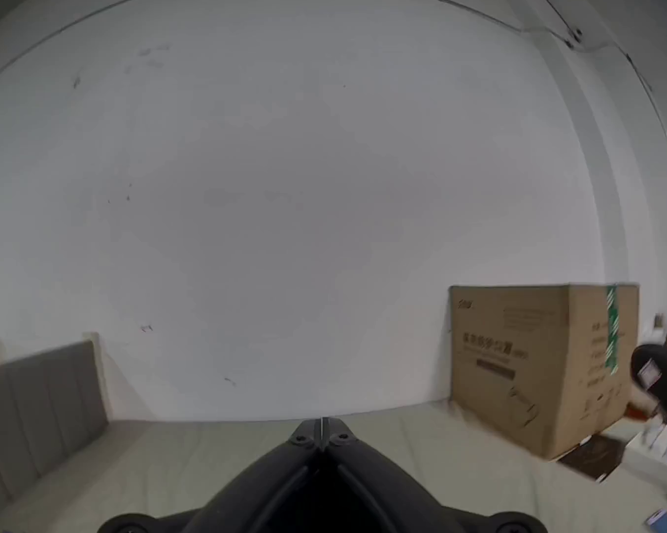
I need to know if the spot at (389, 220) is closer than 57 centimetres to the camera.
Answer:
No
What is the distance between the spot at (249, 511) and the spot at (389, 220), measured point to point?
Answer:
That's roughly 111.7 centimetres.
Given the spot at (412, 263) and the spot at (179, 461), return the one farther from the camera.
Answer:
The spot at (412, 263) is farther.
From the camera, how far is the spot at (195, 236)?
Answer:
100.7 centimetres from the camera.
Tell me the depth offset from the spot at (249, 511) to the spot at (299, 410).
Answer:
Estimated 92.9 centimetres.
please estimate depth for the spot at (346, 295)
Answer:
The spot at (346, 295) sits about 105.3 centimetres away.
